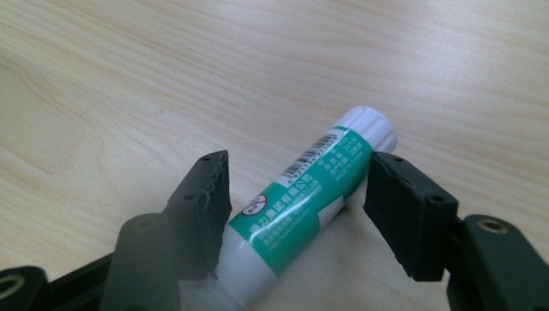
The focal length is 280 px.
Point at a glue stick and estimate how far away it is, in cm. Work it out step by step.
Location: (277, 224)
Edges: (263, 192), (313, 237)
Size in pixels = √((313 − 263)² + (237 − 192)²) = 67 px
True size ≈ 2.5 cm
Distance = focal length × true size ÷ size in pixels = 280 × 2.5 ÷ 67 = 10.4 cm
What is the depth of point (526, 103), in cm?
15.2
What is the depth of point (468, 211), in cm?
12.3
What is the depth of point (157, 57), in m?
0.159
